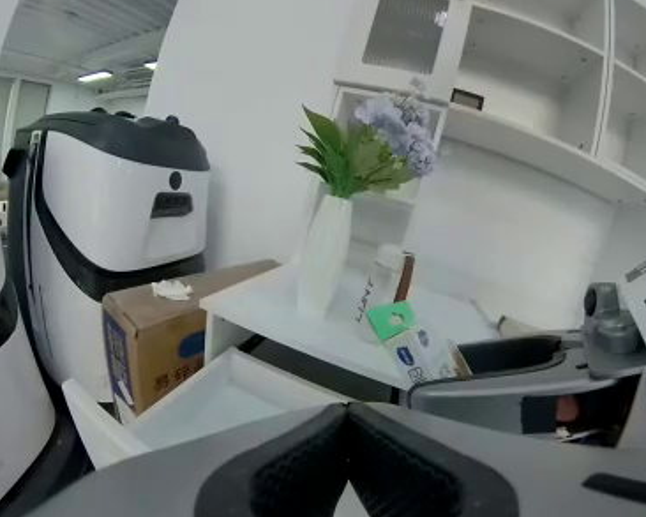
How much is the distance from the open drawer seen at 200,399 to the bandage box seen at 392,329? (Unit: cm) 41.7 cm
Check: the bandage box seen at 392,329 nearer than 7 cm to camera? no
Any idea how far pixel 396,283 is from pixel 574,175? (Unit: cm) 77.2 cm
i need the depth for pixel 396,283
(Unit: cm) 38.4 cm
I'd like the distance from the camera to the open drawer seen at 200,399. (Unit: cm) 41.4 cm
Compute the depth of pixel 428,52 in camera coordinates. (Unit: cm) 55.3 cm
